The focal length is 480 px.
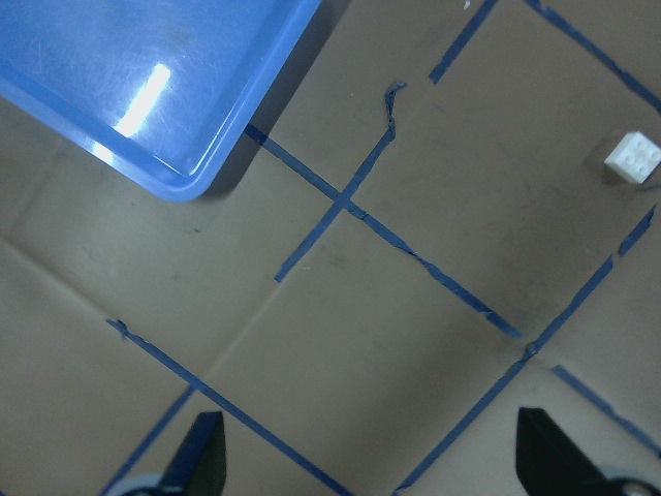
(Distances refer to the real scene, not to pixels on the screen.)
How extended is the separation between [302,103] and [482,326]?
27.3cm

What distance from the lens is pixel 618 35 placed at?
1.376 feet

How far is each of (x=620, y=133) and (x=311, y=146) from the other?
11.04 inches

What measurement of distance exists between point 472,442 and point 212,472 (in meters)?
0.42

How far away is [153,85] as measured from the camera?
0.45 meters

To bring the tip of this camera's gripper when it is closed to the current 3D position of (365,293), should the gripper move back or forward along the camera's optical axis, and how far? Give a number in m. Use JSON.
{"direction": "forward", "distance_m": 0.309}

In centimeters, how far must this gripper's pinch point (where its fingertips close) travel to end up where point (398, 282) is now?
31.0

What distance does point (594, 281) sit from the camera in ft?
1.49

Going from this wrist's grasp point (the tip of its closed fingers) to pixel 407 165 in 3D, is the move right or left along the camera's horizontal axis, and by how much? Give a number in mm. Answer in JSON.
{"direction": "right", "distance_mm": 58}

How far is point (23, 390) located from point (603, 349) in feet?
1.95

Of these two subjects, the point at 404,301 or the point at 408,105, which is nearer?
the point at 408,105

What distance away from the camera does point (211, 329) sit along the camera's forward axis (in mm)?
484

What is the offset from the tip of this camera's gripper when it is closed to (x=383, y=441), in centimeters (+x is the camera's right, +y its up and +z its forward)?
(4.1, -14.1, 33.3)

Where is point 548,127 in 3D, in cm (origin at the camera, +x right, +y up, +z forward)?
(19.6, 10.9, 43.5)

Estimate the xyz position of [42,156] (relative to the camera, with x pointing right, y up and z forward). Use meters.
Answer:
(-0.282, 0.089, 0.466)

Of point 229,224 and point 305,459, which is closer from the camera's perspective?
point 229,224

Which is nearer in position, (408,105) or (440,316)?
(408,105)

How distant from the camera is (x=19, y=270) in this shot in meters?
0.49

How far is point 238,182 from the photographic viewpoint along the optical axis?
458 millimetres

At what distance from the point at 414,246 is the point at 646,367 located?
256 millimetres

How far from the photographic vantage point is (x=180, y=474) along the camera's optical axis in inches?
4.39

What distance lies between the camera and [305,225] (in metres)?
0.46

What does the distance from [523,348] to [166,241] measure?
0.36 meters

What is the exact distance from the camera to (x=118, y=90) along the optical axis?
1.480 ft

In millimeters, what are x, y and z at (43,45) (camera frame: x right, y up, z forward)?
(-271, 190, 448)
